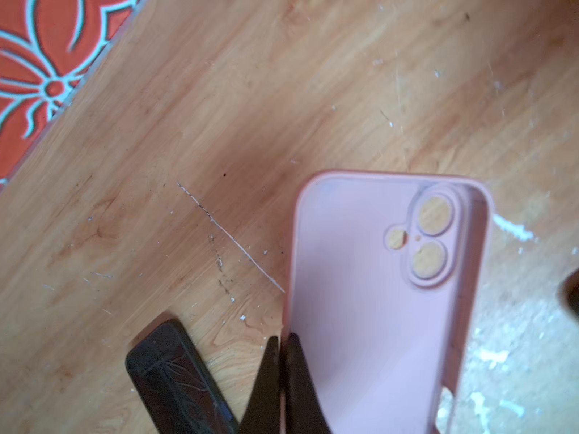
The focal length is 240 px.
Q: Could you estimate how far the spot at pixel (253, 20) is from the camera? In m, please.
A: 0.243 m.
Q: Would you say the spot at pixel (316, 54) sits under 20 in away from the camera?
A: Yes.
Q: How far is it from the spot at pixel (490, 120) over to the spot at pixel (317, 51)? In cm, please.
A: 15.5 cm.
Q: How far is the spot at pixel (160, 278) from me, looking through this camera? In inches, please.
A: 10.1 in.
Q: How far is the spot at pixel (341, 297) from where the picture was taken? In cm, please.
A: 9.9 cm.
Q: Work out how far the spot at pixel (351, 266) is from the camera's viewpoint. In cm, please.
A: 9.7 cm.
